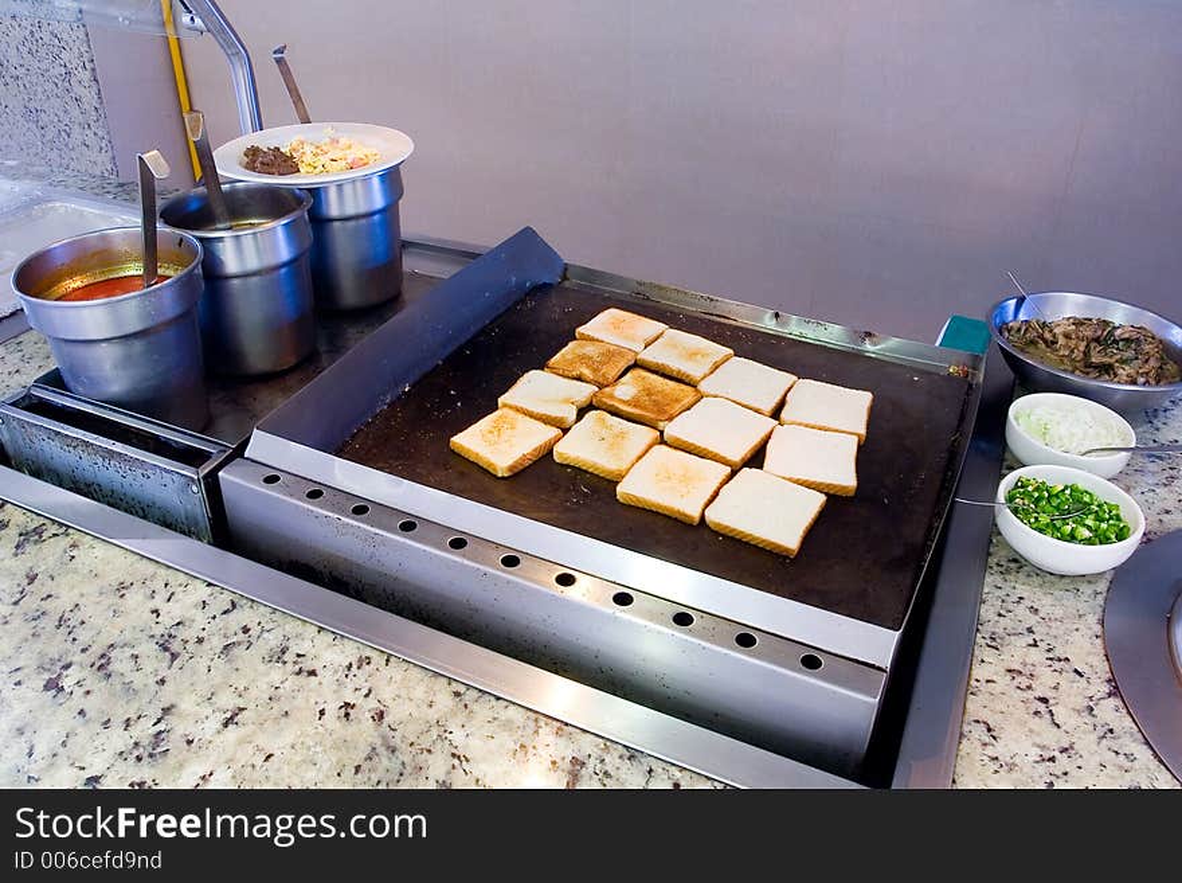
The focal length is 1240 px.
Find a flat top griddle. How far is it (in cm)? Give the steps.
Pixel: (586, 504)
Edges: (392, 402), (946, 504)
Size in pixels = √((946 − 392)² + (504 − 402)²) = 563 px
Actual size ≈ 60.9 cm
Distance from the camera = focal length × actual size / size in pixels = 1240 × 60.9 / 563 = 134.1 cm
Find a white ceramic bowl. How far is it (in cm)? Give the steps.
Pixel: (1059, 547)
Edges: (997, 510), (1139, 540)
Size in pixels = √((1139 − 997)² + (540 − 510)²) = 145 px
Actual size ≈ 14.2 cm
Distance from the camera = focal length × actual size / size in pixels = 1240 × 14.2 / 145 = 121.4 cm
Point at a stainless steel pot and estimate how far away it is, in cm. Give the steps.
Pixel: (125, 324)
Edges: (53, 246), (208, 415)
Size in pixels = √((208 − 53)² + (415 − 246)²) = 229 px
Actual size ≈ 23.6 cm
Distance from the camera = focal length × actual size / size in pixels = 1240 × 23.6 / 229 = 127.8 cm
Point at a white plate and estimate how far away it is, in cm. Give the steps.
Pixel: (316, 131)
Edges: (214, 157), (413, 144)
Size in pixels = √((413 − 214)² + (157 − 144)²) = 199 px
Actual size ≈ 25.5 cm
Distance from the camera = focal length × actual size / size in pixels = 1240 × 25.5 / 199 = 158.9 cm
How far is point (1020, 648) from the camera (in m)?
1.15
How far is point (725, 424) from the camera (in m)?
1.43
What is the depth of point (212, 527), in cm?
127.5
